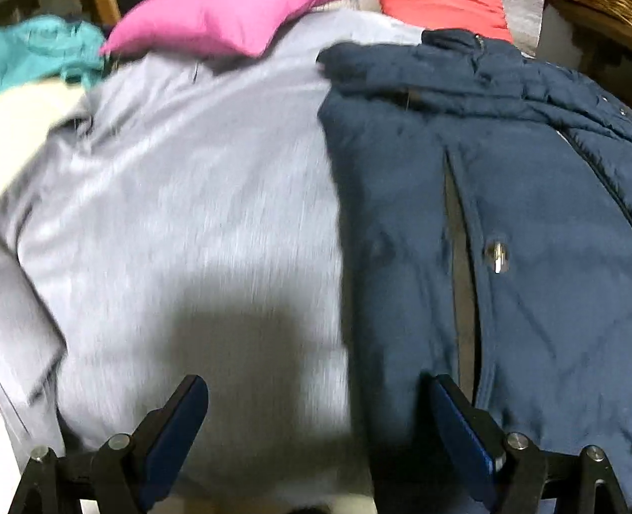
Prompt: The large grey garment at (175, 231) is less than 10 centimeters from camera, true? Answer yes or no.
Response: No.

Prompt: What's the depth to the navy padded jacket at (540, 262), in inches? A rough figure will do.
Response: 5 inches.

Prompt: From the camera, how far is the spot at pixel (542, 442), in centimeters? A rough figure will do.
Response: 9 centimeters.

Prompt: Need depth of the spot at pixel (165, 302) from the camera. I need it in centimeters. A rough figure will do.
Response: 17 centimeters.

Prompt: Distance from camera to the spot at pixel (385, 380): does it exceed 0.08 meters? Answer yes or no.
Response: Yes.

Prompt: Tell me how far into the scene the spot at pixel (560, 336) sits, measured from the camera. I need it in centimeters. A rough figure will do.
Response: 11 centimeters.

